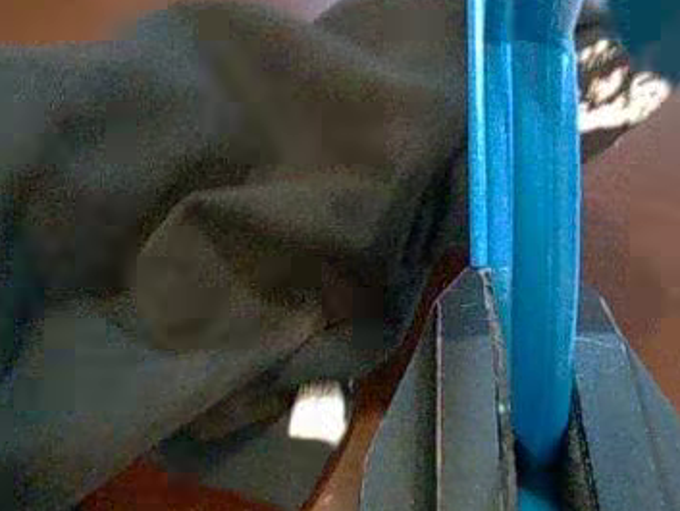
(1) In this image, which is closer: point (76, 405) or point (511, 41)?
Solution: point (511, 41)
(2) depth of point (110, 415)
I need it in cm. Roughly is fine.
Solution: 22
(3) What's the camera depth reading for point (89, 6)? I need it in cm. Roughly is fine.
Solution: 41
(4) Point (295, 201) vs point (659, 218): is the first one nearer the camera? Return a boolean.
Solution: true
(5) What's the camera's distance to point (677, 442)? I need it in cm. Roughly is fine.
Solution: 7
(6) Say how far point (76, 405) is from point (89, 6). I need it in cm. Roughly is fine.
Solution: 26
